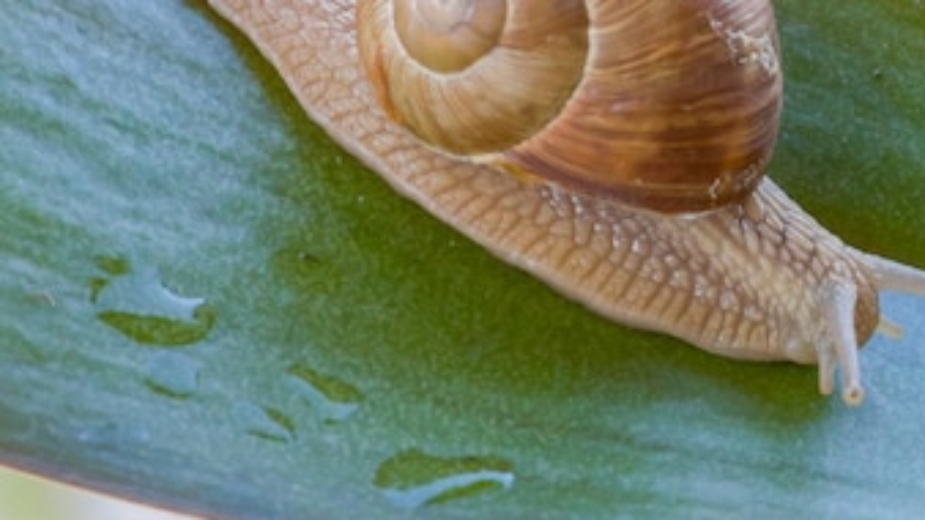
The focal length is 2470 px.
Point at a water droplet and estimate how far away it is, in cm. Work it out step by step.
Location: (439, 477)
Edge pixels: (376, 480), (513, 474)
Span in the image = sqrt((513 - 376)^2 + (480 - 474)^2) = 137 px
Physical span ≈ 1.1 cm
Depth = focal length * physical span / span in the image = 2470 * 1.1 / 137 = 19.8 cm
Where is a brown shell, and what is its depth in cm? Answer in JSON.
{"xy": [573, 26], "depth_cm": 22.2}
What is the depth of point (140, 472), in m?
0.20
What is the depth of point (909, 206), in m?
0.23
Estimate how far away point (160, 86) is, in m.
0.22
